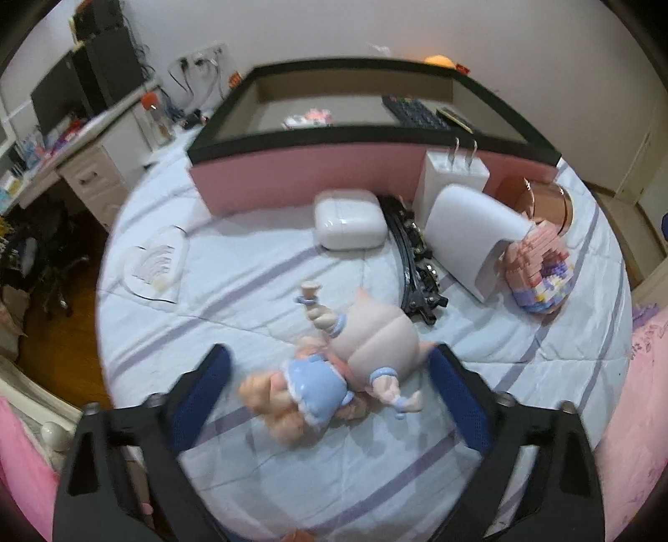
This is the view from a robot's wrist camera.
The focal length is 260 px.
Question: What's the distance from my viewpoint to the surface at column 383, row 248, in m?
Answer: The surface at column 383, row 248 sits about 0.153 m away.

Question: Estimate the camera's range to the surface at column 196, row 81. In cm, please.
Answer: Approximately 82.0 cm.

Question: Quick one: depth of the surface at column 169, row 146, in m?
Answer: Its depth is about 0.823 m.

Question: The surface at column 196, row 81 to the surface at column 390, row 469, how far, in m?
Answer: The distance is about 1.376 m.

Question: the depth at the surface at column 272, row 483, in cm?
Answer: Close to 8.7 cm.

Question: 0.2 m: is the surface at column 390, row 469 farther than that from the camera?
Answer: nope

